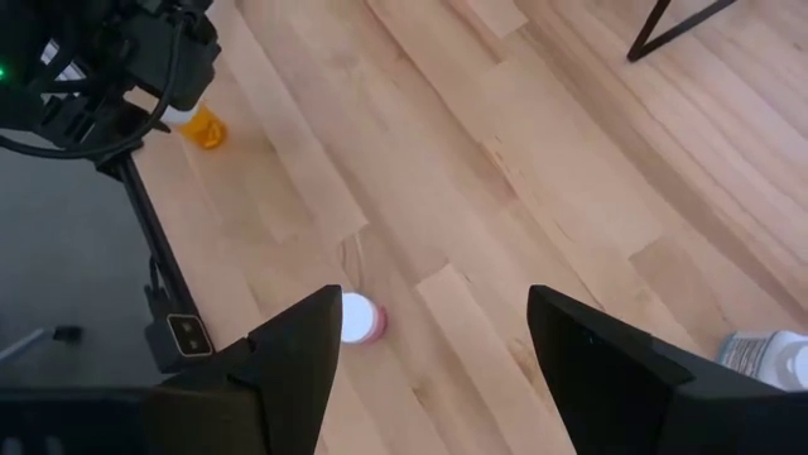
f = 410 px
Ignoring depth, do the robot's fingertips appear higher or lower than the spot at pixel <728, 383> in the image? The robot's fingertips are higher in the image.
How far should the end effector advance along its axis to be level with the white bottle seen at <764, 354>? About 14.9 cm, forward only.
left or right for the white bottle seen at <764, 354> That's right.
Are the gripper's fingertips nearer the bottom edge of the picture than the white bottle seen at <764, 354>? No.
